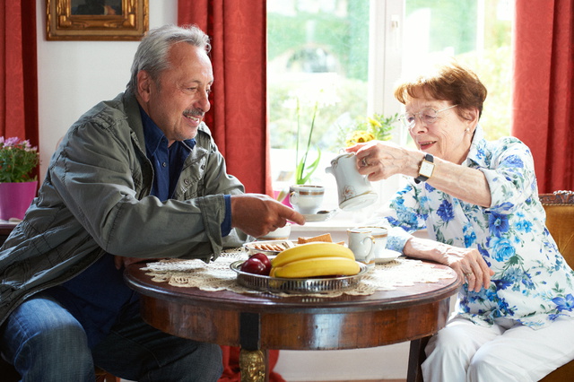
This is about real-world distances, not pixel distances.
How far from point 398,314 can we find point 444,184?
60cm

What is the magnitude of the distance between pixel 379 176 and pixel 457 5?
1.90 metres

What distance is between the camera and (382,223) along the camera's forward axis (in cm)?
219

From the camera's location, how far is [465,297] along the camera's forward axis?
2.10 metres

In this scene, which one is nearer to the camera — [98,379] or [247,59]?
[98,379]

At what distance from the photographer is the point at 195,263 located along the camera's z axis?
5.88ft

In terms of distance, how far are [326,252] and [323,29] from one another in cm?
208

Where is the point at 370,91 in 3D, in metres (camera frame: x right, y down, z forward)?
(0.44, -0.53, 3.32)

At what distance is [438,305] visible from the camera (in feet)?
4.95

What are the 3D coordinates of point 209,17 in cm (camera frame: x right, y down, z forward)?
(-37, -82, 295)

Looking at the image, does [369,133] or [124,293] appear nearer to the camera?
[124,293]

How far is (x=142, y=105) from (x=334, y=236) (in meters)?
1.43

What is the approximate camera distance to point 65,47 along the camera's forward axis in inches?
118

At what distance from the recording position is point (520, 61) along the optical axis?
10.1 ft

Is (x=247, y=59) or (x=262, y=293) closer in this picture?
(x=262, y=293)

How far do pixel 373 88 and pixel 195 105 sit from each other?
1.47 m

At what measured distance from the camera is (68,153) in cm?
177

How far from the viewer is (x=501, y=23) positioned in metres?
3.37

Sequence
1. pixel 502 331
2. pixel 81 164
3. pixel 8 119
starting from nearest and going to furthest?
pixel 81 164 < pixel 502 331 < pixel 8 119

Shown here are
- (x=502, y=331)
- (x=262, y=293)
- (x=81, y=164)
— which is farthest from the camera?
(x=502, y=331)

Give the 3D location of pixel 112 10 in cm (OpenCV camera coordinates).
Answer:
(-82, -85, 296)

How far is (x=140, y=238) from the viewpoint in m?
1.54

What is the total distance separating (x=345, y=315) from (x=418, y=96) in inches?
41.4
